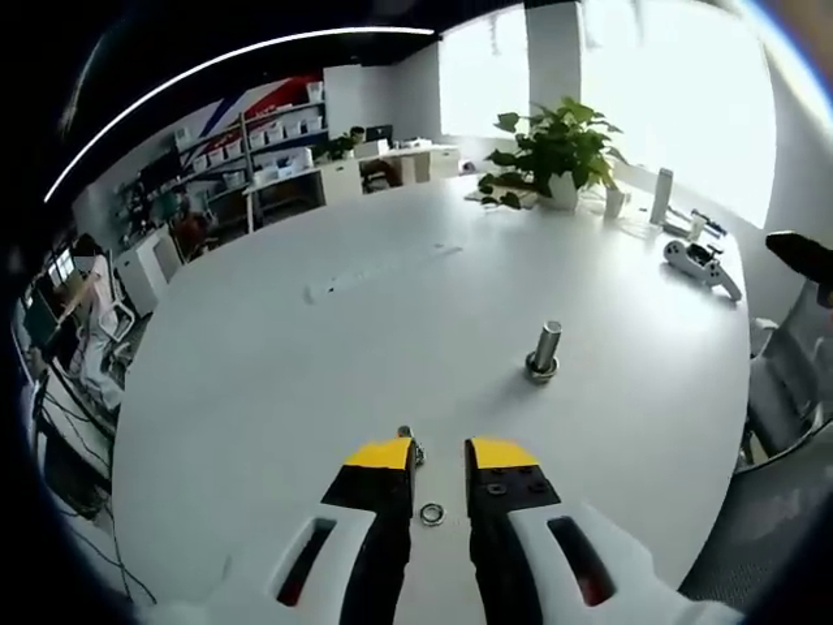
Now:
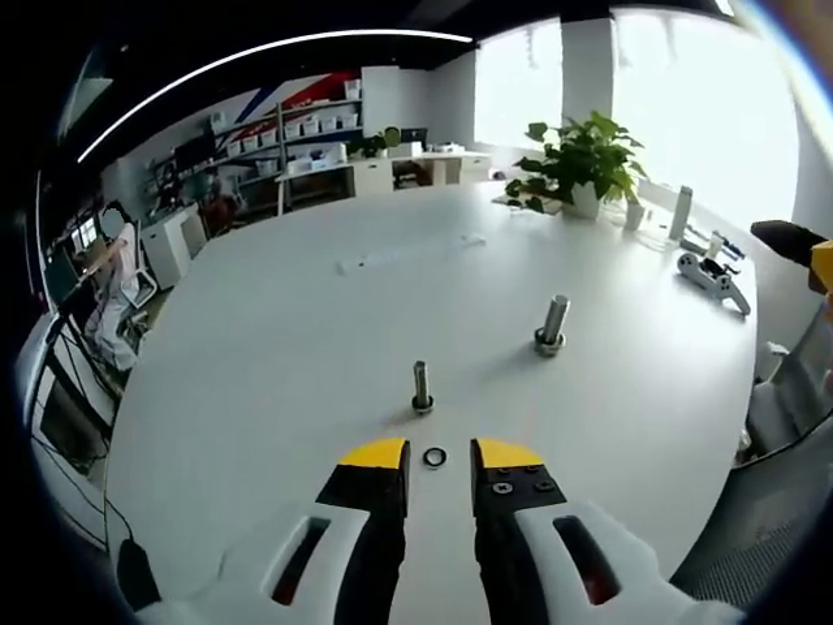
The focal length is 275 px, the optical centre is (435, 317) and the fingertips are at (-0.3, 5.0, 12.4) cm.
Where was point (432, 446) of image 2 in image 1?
[428, 502]
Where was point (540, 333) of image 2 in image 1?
[532, 360]
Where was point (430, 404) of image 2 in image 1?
[421, 456]
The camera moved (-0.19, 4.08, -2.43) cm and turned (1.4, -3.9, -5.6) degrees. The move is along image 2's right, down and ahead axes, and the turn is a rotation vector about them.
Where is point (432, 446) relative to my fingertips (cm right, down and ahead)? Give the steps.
Same point in image 1: (428, 502)
Lens distortion: too large to triangulate
Estimated depth ≈ 21.4 cm
Right of the camera ≈ -0.2 cm
Down from the camera ≈ 10.9 cm
Offset = (right, down, depth) - fingertips = (-0.2, 10.9, 21.4) - (-0.3, 5.0, 12.4) = (0.1, 5.9, 9.0) cm
Between the fingers? no
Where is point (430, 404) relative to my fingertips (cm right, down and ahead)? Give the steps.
Same point in image 1: (421, 456)
Lens distortion: too large to triangulate
Estimated depth ≈ 24.2 cm
Right of the camera ≈ -0.5 cm
Down from the camera ≈ 7.9 cm
Offset = (right, down, depth) - fingertips = (-0.5, 7.9, 24.2) - (-0.3, 5.0, 12.4) = (-0.2, 2.9, 11.8) cm
Between the fingers? no
